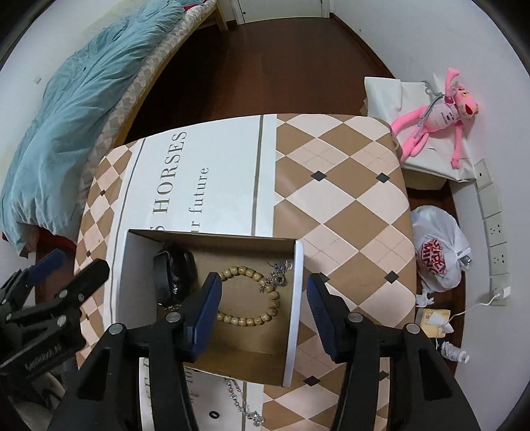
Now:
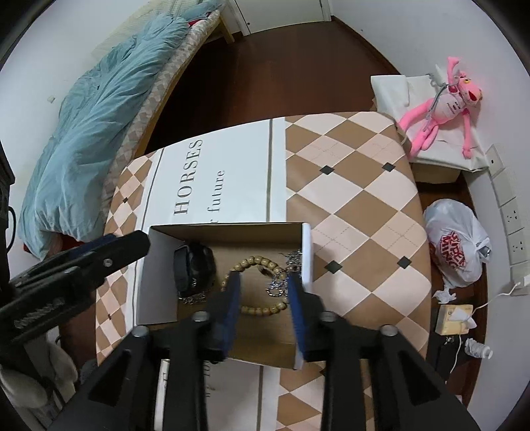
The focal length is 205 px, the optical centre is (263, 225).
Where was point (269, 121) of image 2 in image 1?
[260, 117]
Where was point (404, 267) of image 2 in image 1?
[391, 281]
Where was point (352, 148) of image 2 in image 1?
[347, 155]
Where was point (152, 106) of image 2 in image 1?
[136, 92]
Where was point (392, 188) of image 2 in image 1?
[385, 201]
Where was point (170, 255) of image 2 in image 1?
[149, 260]
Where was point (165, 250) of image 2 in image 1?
[143, 254]
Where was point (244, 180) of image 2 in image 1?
[229, 180]
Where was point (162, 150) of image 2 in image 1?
[143, 140]
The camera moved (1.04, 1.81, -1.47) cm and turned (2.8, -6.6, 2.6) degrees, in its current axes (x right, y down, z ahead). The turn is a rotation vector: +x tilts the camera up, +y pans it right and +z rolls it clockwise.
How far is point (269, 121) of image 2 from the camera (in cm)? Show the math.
In image 1: (260, 117)
Lens distortion: too large to triangulate
Depth by eye: about 29.5 cm
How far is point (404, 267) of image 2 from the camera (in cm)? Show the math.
In image 1: (391, 281)
Lens distortion: too large to triangulate
Depth by eye: about 18.0 cm
